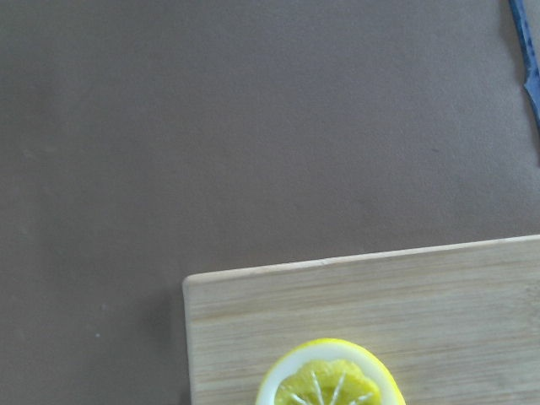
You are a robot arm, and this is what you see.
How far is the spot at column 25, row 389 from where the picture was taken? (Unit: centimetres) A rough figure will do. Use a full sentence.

The estimated depth of the spot at column 25, row 389 from the camera is 19 centimetres.

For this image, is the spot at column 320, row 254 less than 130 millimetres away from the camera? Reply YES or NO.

NO

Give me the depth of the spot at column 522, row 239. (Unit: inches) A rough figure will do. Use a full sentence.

In this image, the depth of the spot at column 522, row 239 is roughly 7 inches.

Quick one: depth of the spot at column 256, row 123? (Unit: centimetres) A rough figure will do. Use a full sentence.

The depth of the spot at column 256, row 123 is 20 centimetres.

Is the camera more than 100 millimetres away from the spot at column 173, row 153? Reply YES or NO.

YES

